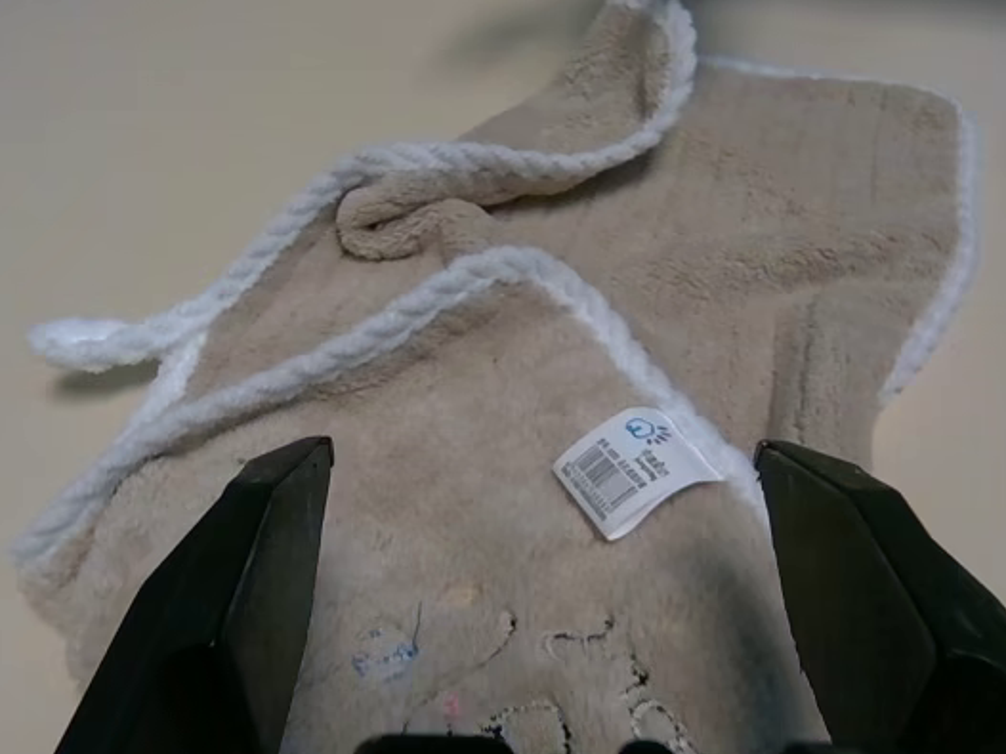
Operator: What would you say the width of the white tag is?
Robot: 1.1 inches
Operator: depth of the white tag
Robot: 6.5 inches
